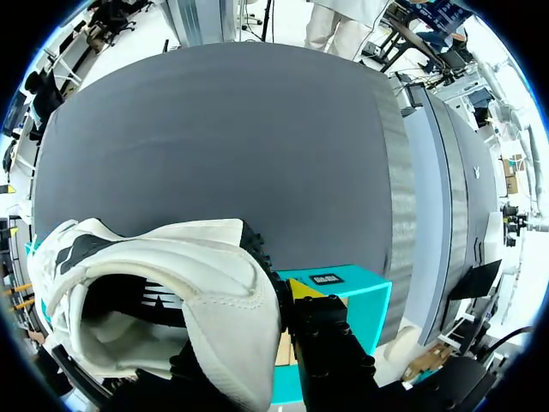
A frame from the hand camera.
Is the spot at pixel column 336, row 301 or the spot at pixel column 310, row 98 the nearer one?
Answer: the spot at pixel column 336, row 301
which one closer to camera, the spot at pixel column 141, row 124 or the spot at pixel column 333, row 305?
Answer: the spot at pixel column 333, row 305
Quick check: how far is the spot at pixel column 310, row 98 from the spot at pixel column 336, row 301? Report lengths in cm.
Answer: 46.5 cm
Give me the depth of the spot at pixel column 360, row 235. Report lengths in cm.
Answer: 39.9 cm
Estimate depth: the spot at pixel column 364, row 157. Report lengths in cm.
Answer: 40.9 cm
